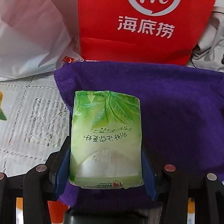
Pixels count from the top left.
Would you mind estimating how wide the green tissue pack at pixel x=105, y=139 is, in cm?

For the green tissue pack at pixel x=105, y=139, the width is 5.1 centimetres.

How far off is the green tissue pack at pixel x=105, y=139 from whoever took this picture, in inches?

The green tissue pack at pixel x=105, y=139 sits 3.9 inches from the camera.

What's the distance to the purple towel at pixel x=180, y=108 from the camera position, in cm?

The camera sees the purple towel at pixel x=180, y=108 at a depth of 23.5 centimetres.

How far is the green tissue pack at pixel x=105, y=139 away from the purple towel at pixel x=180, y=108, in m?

distance from the green tissue pack at pixel x=105, y=139 to the purple towel at pixel x=180, y=108 is roughly 0.189 metres

